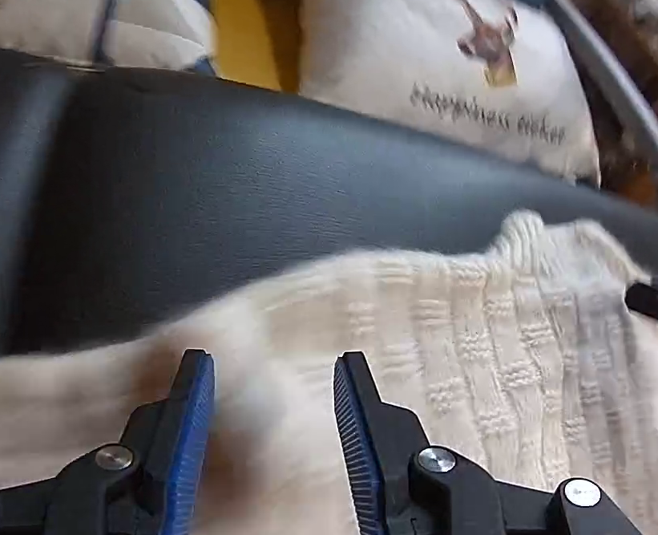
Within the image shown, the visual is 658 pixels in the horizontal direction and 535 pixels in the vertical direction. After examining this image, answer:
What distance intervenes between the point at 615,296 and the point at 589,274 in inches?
0.93

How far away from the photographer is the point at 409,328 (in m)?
0.199

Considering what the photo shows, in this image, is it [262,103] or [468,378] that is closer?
[468,378]

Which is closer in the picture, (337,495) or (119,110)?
(337,495)

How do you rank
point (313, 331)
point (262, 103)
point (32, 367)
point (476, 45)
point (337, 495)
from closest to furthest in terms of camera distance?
1. point (32, 367)
2. point (337, 495)
3. point (313, 331)
4. point (262, 103)
5. point (476, 45)

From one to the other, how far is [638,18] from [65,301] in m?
1.365

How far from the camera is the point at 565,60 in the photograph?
0.673 m

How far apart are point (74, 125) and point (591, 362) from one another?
0.940ft

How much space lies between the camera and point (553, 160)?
2.182 feet

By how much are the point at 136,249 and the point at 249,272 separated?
0.046 m

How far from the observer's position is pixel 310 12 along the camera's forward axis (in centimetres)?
58.3

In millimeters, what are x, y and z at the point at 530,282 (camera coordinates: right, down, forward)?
(105, 9, 241)

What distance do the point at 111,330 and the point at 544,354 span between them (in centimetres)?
19.4

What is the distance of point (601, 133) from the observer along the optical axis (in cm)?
72.8

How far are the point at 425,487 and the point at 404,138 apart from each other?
0.240 m

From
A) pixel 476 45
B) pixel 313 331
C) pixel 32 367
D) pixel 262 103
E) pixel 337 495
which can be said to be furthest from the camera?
pixel 476 45

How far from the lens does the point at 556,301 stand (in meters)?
0.242

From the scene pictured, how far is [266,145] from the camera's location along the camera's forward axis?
0.776 ft

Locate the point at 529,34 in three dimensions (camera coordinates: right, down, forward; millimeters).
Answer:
(312, -340, 641)

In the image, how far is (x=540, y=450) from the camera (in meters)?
0.195

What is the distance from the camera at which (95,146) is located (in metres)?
0.198

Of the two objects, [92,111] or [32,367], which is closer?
[32,367]

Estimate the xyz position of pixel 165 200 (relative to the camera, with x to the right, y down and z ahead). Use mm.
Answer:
(-68, -28, 198)
